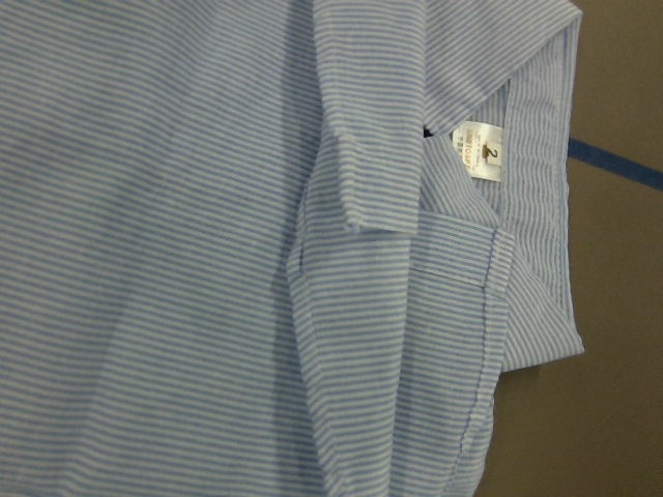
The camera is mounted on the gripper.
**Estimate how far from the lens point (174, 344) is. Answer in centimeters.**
Roughly 15.6 cm

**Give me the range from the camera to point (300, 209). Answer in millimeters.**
Roughly 174 mm

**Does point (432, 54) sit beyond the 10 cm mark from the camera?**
Yep

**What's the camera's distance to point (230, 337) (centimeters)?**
Roughly 16.2 cm

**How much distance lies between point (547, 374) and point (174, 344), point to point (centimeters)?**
Roughly 15.9 cm

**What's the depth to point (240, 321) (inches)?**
Roughly 6.4 in

